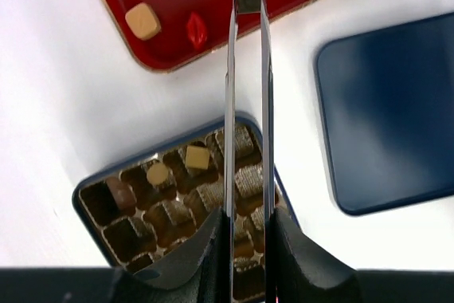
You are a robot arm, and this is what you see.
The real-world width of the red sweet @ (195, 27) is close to 0.018 metres.
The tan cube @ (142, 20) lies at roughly 0.280 metres from the camera.
